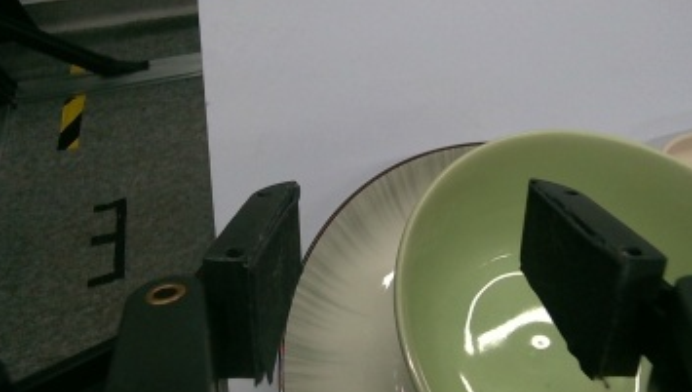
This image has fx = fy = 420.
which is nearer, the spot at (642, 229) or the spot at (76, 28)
The spot at (642, 229)

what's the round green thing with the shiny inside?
it's a green bowl.

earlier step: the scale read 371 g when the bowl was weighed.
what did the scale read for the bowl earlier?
371 g

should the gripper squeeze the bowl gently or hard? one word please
gently

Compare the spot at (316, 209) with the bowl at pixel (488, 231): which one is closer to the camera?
The bowl at pixel (488, 231)

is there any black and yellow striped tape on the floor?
yes, there's a piece of it on the carpet.

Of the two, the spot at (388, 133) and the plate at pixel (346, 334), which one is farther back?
The spot at (388, 133)

